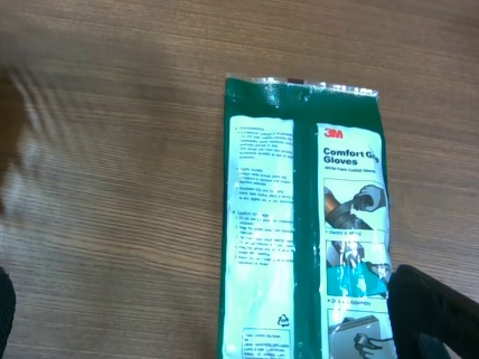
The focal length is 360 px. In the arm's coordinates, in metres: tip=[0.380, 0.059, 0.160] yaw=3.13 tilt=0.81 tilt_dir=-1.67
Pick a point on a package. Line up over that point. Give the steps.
Package: at (306, 234)
Spot straight below the gripper: (177, 289)
Gap right in the picture ≈ 0.092 m
Gap up in the picture ≈ 0.039 m
Picture right, in the arm's axes = (cos(yaw), sin(yaw)) = (cos(3.13), sin(3.13)) = (-1.000, 0.012)
Picture up, in the arm's axes = (-sin(yaw), cos(yaw)) = (-0.012, -1.000)
Move = gap right × picture right + gap up × picture up = 0.092 × (-1.000, 0.012) + 0.039 × (-0.012, -1.000) = (-0.092, -0.038) m
New position = tip + move = (0.380, 0.059) + (-0.092, -0.038) = (0.288, 0.021) m
Distance to move = √((-0.092)² + (-0.038)²) = 0.100 m
Lined up to begin with (within 0.02 m)? 0.100 ≥ 0.02, so no
